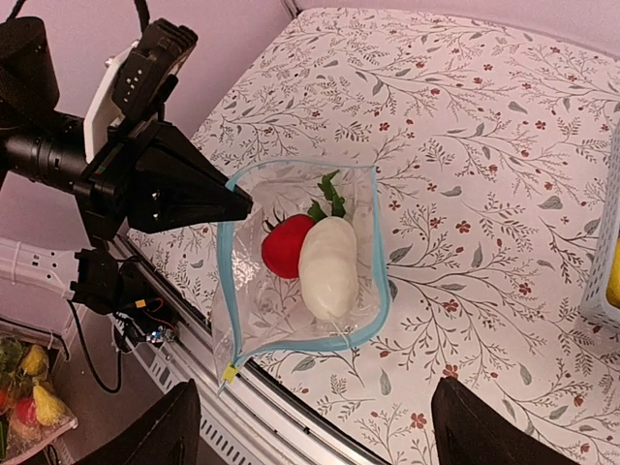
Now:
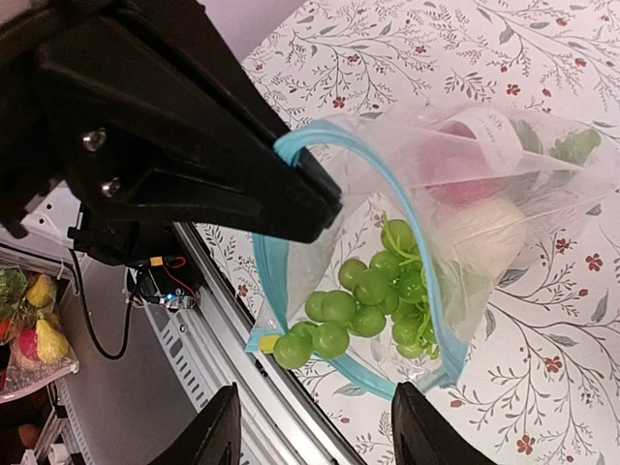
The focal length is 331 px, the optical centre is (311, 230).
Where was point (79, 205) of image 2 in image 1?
[78, 265]
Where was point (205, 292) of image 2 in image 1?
[183, 324]
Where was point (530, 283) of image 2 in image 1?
[416, 254]
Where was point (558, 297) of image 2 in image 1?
[440, 258]
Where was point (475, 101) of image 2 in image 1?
[357, 142]
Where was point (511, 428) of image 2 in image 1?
[433, 362]
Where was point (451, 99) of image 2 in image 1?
[340, 145]
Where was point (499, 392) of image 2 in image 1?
[414, 337]
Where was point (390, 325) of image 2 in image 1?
[321, 309]
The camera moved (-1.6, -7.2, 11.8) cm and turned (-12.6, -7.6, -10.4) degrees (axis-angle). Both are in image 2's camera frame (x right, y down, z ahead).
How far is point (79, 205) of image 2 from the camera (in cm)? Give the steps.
In image 1: (78, 265)
Lens distortion: too large to triangulate
Depth by eye ~ 31.1 cm
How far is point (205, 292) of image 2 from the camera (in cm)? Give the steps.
In image 1: (183, 324)
Lens distortion: too large to triangulate
Depth by eye ~ 39.3 cm
